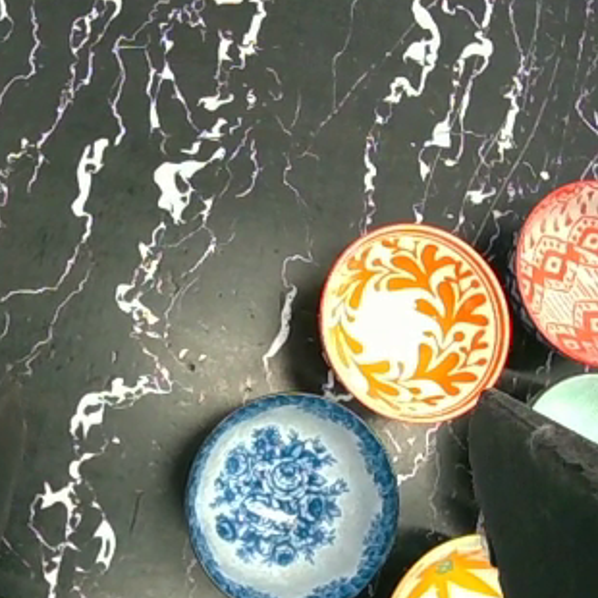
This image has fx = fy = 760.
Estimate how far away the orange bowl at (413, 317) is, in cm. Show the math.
Physical size: about 11.4 cm
Edge pixels: (414, 224), (414, 421)
Size in the image = 421 - 224 = 197 px
Depth = focal length * physical size / size in the image = 760 * 11.4 / 197 = 44.0 cm
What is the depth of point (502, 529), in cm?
12.7
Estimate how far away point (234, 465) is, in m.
0.44
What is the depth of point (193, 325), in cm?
46.4
